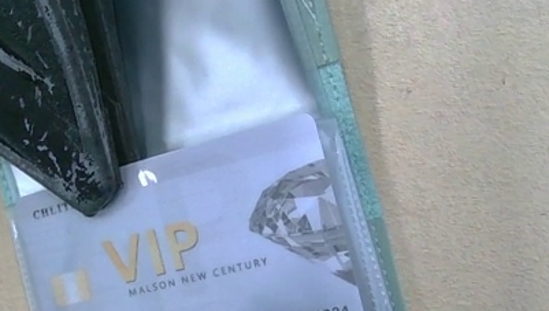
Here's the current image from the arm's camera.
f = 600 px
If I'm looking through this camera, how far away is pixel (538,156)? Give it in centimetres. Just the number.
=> 15.4
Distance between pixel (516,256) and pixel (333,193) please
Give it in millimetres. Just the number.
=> 54
